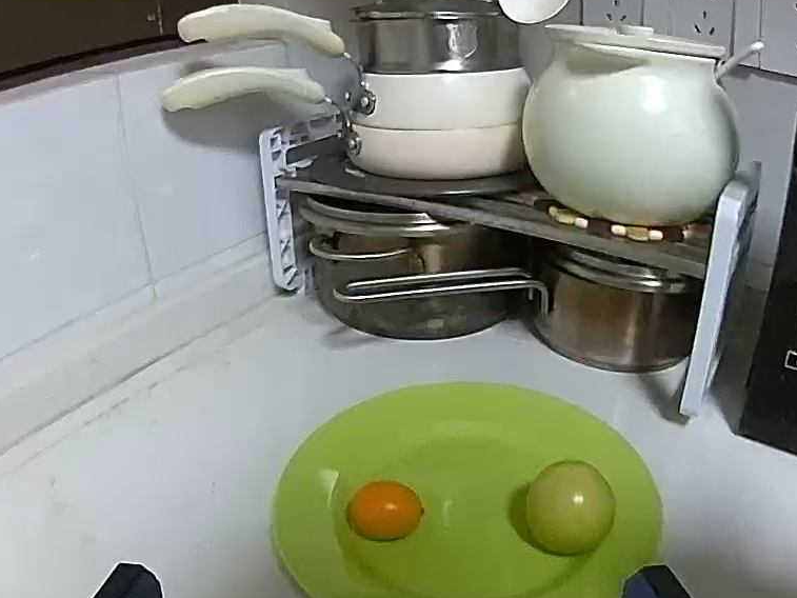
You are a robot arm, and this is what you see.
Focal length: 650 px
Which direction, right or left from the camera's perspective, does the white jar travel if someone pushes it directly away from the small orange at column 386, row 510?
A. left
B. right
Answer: B
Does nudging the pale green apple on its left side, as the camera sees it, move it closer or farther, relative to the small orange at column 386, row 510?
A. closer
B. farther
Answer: B
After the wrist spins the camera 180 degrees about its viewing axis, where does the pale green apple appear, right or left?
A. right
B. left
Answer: B
